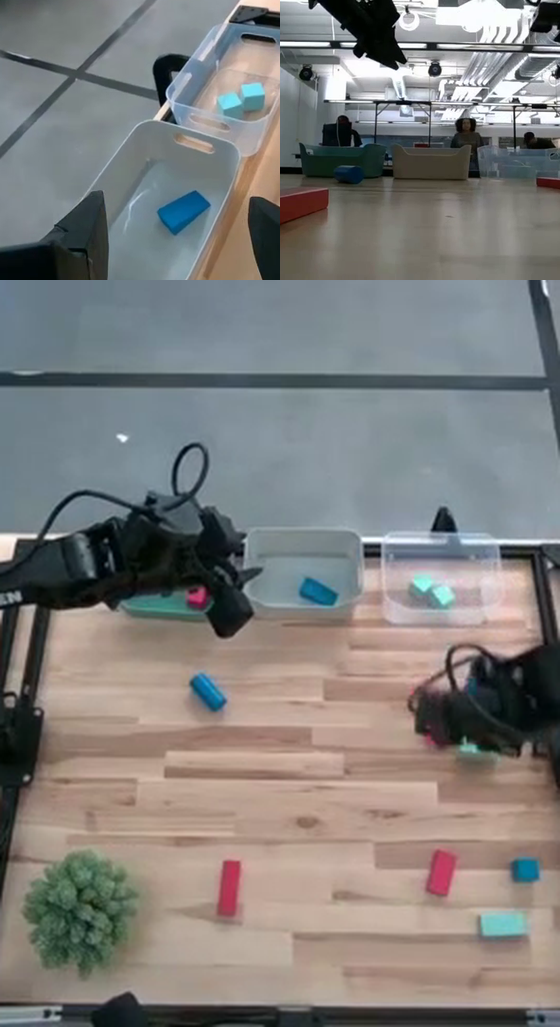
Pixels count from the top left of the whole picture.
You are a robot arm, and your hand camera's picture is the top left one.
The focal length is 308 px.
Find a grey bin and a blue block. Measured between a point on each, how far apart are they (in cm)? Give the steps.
Grey bin: pixel (126, 184), depth: about 39.6 cm
Blue block: pixel (184, 211), depth: about 37.3 cm
Gap across the image: about 8.0 cm
Depth gap = 39.6 - 37.3 = 2.3 cm
Total distance = sqrt(gap across the image^2 + depth gap^2) = sqrt(8.0^2 + 2.3^2) = 8.3 cm
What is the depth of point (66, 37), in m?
2.35
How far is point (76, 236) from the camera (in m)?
0.07
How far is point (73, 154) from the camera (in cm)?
160.8
